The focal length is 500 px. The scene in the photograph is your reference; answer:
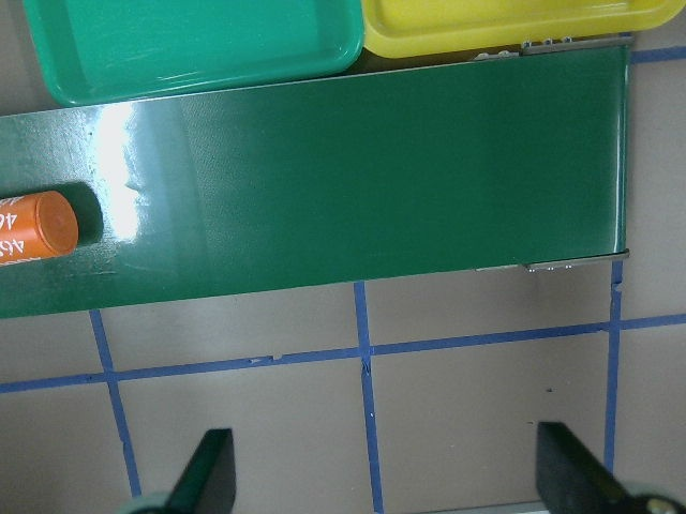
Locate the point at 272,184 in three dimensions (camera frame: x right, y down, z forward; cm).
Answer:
(-5.3, -5.3, 36.6)

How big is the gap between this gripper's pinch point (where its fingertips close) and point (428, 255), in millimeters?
231

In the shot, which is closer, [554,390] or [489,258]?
[489,258]

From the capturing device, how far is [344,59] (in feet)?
1.23

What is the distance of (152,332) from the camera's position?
467mm

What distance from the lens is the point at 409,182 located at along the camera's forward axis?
0.37 metres

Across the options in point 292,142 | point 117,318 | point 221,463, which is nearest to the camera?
point 221,463

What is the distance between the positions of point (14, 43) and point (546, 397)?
0.57 metres

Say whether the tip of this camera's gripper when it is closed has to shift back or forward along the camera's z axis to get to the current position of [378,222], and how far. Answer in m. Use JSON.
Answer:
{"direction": "forward", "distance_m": 0.212}

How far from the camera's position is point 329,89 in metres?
0.35

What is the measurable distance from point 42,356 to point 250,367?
7.77 inches

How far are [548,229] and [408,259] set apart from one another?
106mm

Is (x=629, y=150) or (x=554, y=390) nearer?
(x=629, y=150)

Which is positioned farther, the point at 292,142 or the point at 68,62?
the point at 68,62

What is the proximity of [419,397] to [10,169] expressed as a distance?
0.40 metres

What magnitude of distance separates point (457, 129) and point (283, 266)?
6.39 inches

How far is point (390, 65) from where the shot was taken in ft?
1.32

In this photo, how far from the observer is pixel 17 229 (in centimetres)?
34.0

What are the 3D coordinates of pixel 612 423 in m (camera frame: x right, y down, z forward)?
(0.269, 0.168, 0.501)

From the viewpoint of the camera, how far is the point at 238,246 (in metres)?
0.38

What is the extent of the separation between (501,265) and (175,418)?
34.3 cm

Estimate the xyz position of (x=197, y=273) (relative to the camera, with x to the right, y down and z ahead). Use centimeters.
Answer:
(-11.2, 1.3, 38.0)

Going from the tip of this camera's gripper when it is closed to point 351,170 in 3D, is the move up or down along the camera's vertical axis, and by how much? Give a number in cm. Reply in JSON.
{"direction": "up", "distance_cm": 12.1}

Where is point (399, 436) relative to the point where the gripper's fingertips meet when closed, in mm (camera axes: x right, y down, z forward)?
(42, 123, 341)

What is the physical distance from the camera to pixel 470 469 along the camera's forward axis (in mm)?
513

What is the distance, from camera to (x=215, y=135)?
1.172ft

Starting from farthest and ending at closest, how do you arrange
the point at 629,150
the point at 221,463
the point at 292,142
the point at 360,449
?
the point at 360,449
the point at 629,150
the point at 292,142
the point at 221,463
